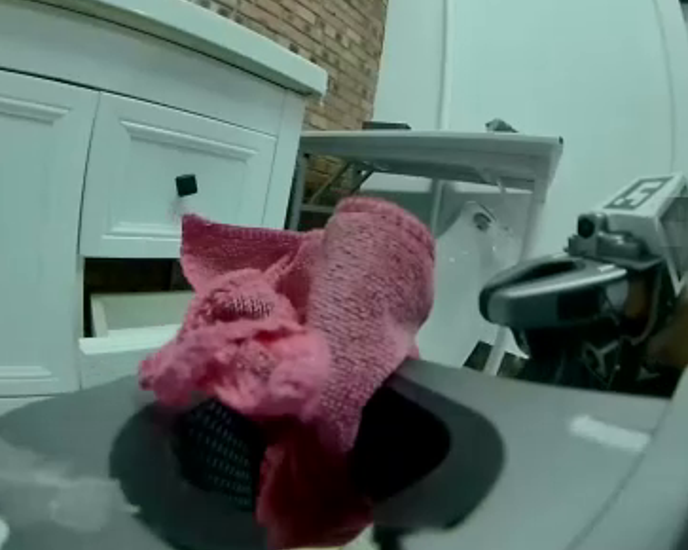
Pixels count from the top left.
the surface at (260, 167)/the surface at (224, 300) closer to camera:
The surface at (224, 300).
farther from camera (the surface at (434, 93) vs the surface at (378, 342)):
The surface at (434, 93).
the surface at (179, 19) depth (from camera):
0.229 m.
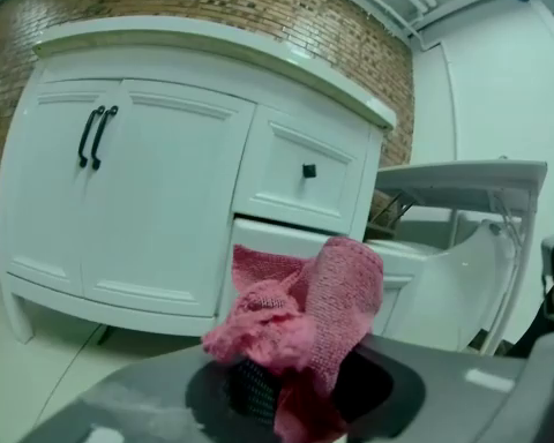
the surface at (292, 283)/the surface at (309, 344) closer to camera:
The surface at (309, 344).
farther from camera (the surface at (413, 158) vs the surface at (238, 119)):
The surface at (413, 158).
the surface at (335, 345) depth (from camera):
0.055 m.
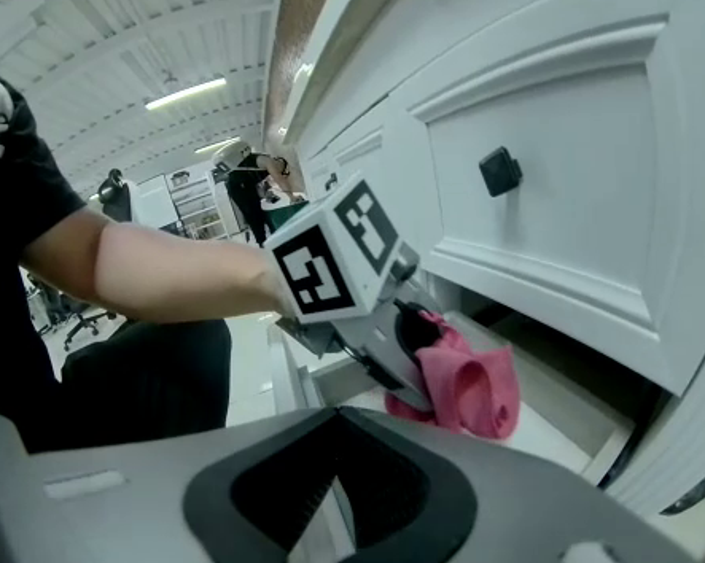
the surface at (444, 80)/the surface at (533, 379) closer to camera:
The surface at (444, 80).
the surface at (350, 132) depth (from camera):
0.370 m.
